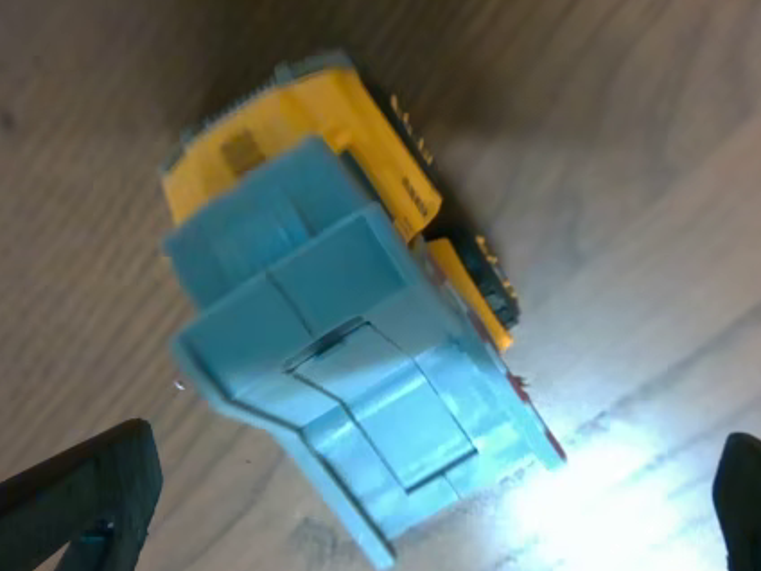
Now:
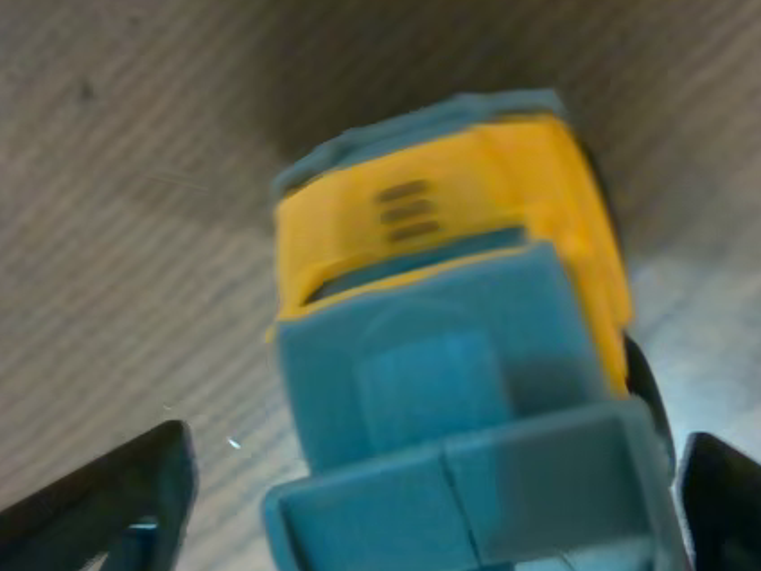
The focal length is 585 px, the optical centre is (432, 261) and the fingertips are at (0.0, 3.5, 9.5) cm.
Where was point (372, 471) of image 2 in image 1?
[231, 297]
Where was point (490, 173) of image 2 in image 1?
[293, 112]
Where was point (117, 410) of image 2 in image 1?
[79, 379]
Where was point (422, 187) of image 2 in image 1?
[249, 133]
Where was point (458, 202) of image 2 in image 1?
[274, 136]
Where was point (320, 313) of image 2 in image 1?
[186, 218]
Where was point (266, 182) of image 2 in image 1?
[164, 165]
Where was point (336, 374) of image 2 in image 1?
[203, 253]
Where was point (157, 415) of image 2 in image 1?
[112, 377]
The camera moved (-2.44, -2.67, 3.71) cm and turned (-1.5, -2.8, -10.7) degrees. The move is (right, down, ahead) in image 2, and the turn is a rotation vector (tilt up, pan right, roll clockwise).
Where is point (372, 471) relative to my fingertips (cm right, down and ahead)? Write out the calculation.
Match in image 1: (231, 297)
Lens distortion: small
Corrected for the turn = (231, 297) rotated by (1.5, 2.8, 10.7) degrees = (261, 247)
Shift in y = 247 − 471 = -224 px
Pixels from centre = 247 − 261 = -14 px
Depth = (focal length × move down − pixels from centre × move ahead) ÷ shift = (585 × (-2.67) − (-14) × 3.71) ÷ (-224) = (-1561.95 − (-51.94)) ÷ (-224) = -1510.01 ÷ (-224) = 6.7 cm
Right of the camera = (x − centre x) × depth ÷ focal length = (372 − 432) × 6.7 ÷ 585 = -0.7 cm
Down from the camera = (y − centre y) × depth ÷ focal length = (471 − 261) × 6.7 ÷ 585 = 2.4 cm
Offset = (right, down, depth) − fingertips = (-0.7, 2.4, 6.7) − (0.0, 3.5, 9.5) = (-0.7, -1.1, -2.8) cm
If I closed now, would that point be between the fingertips? no
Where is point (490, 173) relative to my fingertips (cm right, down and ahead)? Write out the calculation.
Match in image 1: (293, 112)
Lens distortion: small
Corrected for the turn = (293, 112) rotated by (1.5, 2.8, 10.7) degrees = (353, 77)
Shift in x = 353 − 490 = -137 px
Pixels from centre = 353 − 432 = -79 px
Depth = (focal length × move right − pixels from centre × move ahead) ÷ shift = (585 × (-2.44) − (-79) × 3.71) ÷ (-137) = (-1427.4 − (-293.09)) ÷ (-137) = -1134.31 ÷ (-137) = 8.3 cm
Right of the camera = (x − centre x) × depth ÷ focal length = (490 − 432) × 8.3 ÷ 585 = 0.8 cm
Down from the camera = (y − centre y) × depth ÷ focal length = (173 − 261) × 8.3 ÷ 585 = -1.2 cm
Offset = (right, down, depth) − fingertips = (0.8, -1.2, 8.3) − (0.0, 3.5, 9.5) = (0.8, -4.7, -1.2) cm
If I closed now, would that point be between the fingertips? no
